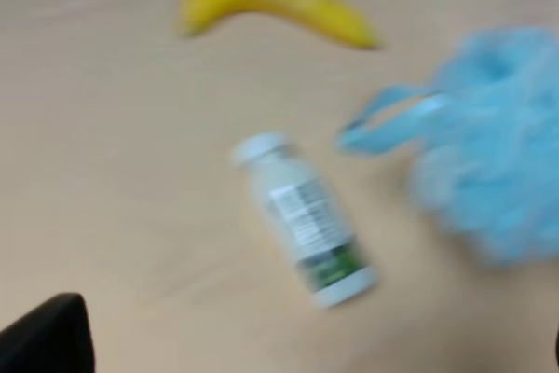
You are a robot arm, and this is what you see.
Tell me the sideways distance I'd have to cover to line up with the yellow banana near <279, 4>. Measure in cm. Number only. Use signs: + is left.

2.3

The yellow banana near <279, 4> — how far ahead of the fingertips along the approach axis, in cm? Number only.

44.7

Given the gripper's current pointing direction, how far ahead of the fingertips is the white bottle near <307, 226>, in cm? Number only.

28.1

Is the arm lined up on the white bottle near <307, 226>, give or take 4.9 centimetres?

no

